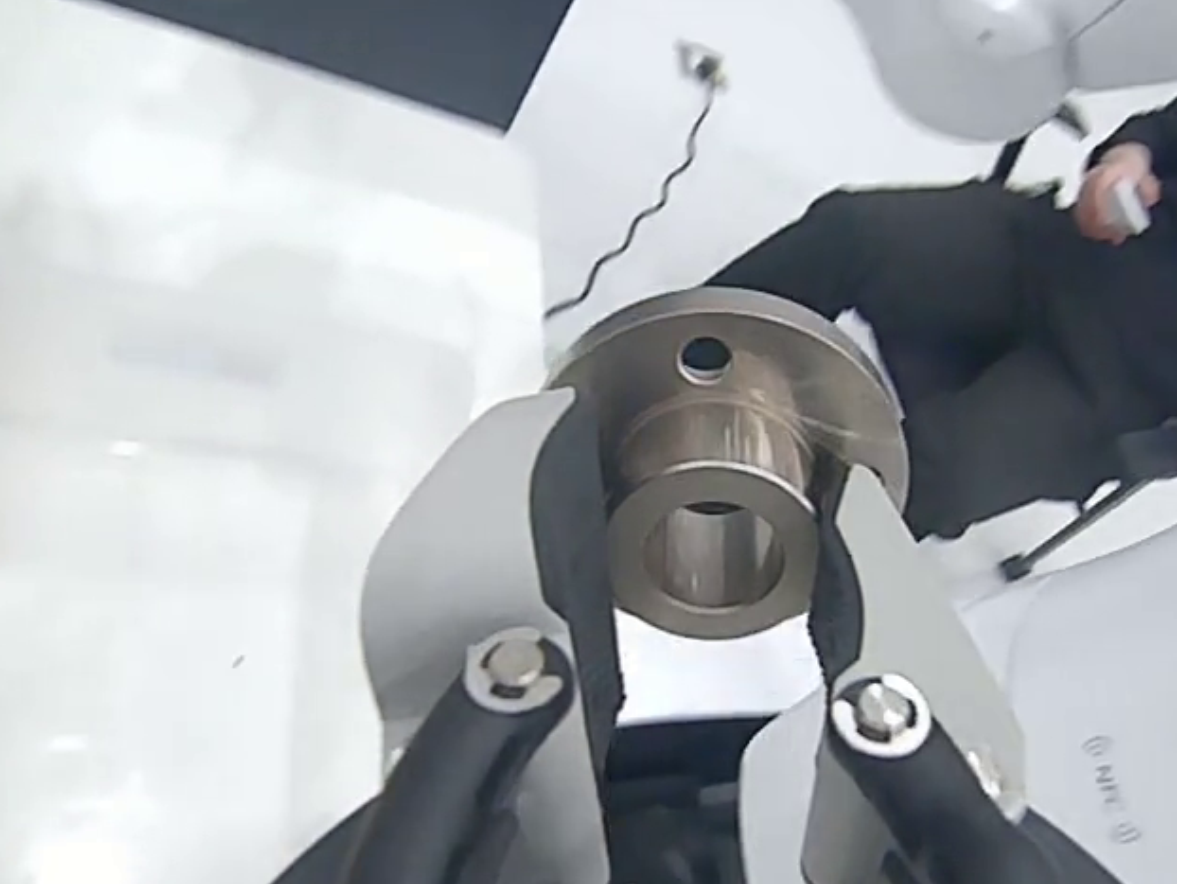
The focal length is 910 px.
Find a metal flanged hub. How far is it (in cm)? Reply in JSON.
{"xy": [727, 398], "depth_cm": 12.2}
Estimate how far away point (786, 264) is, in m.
1.152
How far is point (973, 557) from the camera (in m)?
1.686
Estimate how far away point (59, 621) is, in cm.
33.6
